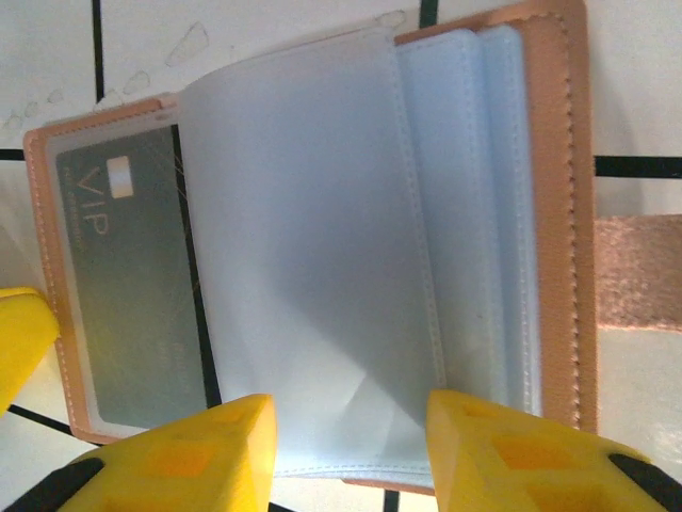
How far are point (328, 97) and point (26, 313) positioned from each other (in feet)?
0.36

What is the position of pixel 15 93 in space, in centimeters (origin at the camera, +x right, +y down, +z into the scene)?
(-11.1, -5.7, 14.3)

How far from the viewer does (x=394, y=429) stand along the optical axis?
0.311 feet

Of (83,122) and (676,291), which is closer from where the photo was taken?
(676,291)

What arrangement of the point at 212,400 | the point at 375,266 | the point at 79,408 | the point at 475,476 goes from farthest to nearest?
the point at 79,408
the point at 212,400
the point at 375,266
the point at 475,476

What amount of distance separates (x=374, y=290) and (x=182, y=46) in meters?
0.09

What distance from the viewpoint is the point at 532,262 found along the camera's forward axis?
0.08 m

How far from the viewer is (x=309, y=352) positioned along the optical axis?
9.7cm

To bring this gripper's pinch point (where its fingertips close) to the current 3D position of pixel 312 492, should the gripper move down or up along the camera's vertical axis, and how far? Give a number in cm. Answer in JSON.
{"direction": "down", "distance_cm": 2.9}

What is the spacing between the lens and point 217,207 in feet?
0.33

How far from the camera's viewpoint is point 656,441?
82mm

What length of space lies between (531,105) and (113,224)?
0.363ft

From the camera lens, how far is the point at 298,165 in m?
0.09

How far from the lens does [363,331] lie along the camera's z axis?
0.301 feet

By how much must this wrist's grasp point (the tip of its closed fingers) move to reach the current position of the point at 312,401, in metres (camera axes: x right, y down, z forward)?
(-0.009, -0.001, 0.006)

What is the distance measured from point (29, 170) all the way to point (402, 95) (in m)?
0.12

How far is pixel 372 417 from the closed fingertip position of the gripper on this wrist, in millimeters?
6

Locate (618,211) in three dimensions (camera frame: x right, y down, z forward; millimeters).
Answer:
(53, -9, 79)

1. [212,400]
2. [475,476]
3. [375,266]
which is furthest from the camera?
[212,400]

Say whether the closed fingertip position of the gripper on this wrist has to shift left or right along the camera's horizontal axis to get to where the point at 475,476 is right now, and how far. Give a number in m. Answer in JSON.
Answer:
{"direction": "right", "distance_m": 0.018}

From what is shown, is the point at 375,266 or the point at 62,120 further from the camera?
the point at 62,120

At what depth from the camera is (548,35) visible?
0.250 ft

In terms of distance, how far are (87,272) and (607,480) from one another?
0.448ft

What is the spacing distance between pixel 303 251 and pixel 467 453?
0.167ft

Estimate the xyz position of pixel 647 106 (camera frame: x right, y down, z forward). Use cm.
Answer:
(5.6, -2.8, 7.6)

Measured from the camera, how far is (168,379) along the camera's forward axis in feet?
0.39

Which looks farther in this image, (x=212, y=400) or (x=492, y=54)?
(x=212, y=400)
